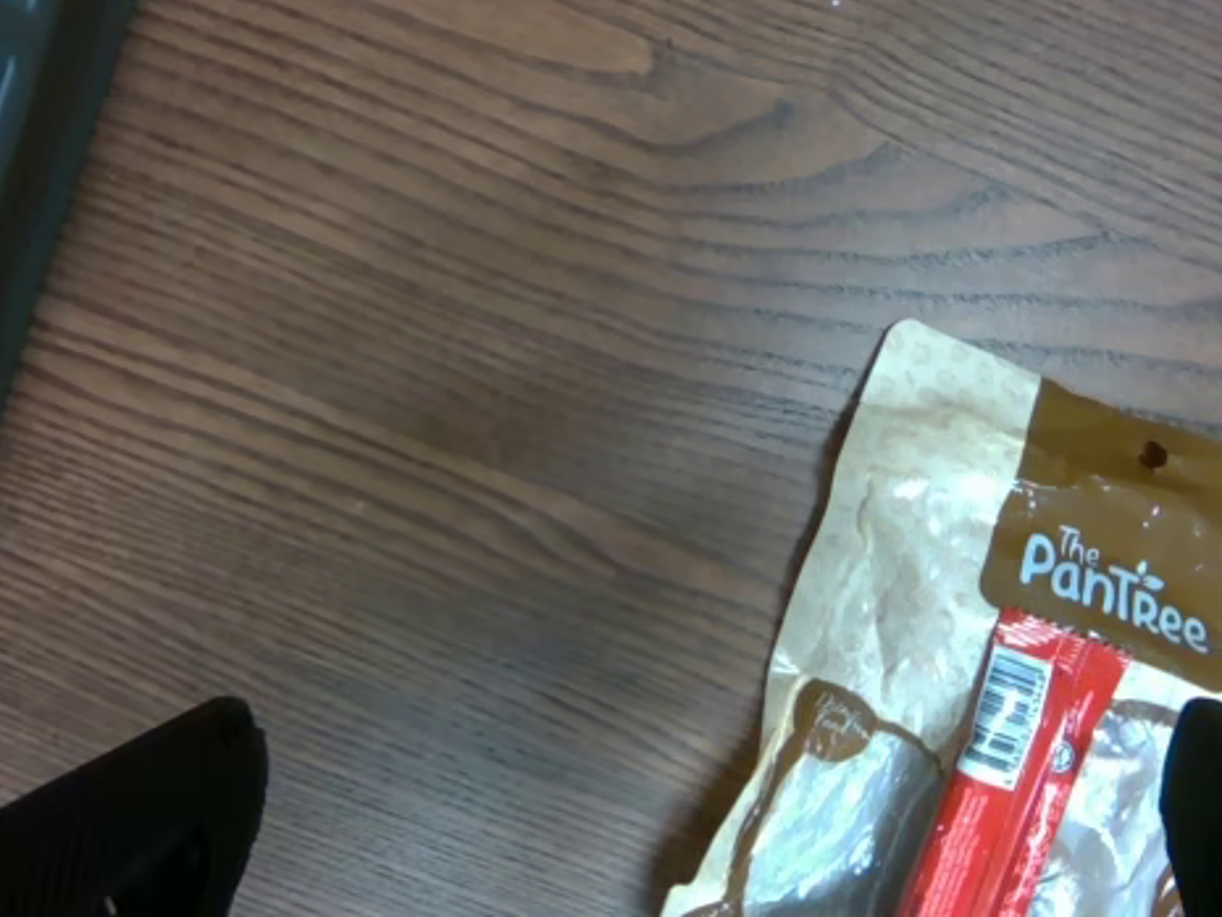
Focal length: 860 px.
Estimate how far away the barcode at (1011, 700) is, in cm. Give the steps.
Actual size: about 3.2 cm
Edge pixels: (987, 780), (1025, 654)
Size in pixels = sqrt((1025 - 987)^2 + (780 - 654)^2) = 132 px
Depth = focal length * actual size / size in pixels = 860 * 3.2 / 132 = 20.8 cm
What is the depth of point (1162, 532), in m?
0.220
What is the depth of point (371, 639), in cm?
23.9
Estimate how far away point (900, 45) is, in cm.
22.8
